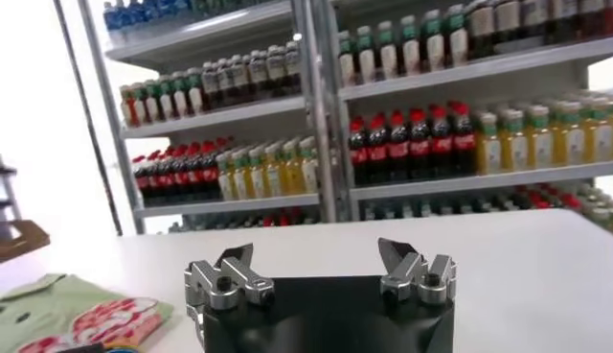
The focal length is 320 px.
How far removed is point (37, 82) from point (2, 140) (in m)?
0.631

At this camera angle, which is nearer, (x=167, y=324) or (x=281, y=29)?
(x=167, y=324)

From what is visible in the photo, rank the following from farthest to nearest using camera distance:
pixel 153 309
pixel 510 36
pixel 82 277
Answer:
pixel 510 36, pixel 82 277, pixel 153 309

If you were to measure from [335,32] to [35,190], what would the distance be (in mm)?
2774

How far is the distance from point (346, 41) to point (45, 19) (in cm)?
231.9

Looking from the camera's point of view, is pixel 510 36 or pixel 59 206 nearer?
pixel 510 36

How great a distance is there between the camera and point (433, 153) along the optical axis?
1076 millimetres

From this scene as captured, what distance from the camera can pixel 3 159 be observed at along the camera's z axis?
8.360 ft

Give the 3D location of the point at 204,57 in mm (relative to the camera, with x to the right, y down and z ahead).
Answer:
(-517, -602, 1550)

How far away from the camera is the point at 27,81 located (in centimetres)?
233.2

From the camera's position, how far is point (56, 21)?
84.93 inches

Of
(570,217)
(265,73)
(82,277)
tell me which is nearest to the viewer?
(570,217)

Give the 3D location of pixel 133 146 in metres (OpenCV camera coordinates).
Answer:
(-1.227, -0.236, 2.198)

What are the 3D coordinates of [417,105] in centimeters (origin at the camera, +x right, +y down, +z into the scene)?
(45.3, -31.3, 133.9)

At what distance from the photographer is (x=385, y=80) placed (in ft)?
3.595

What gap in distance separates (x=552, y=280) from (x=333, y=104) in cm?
86.7

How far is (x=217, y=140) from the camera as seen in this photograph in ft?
4.673

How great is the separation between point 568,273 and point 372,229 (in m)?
0.286

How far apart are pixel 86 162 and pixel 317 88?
215.1cm

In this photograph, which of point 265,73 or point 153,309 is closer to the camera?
point 153,309

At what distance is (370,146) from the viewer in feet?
3.694

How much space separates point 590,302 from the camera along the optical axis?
12.52 inches

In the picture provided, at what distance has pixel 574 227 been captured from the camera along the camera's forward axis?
0.463 m
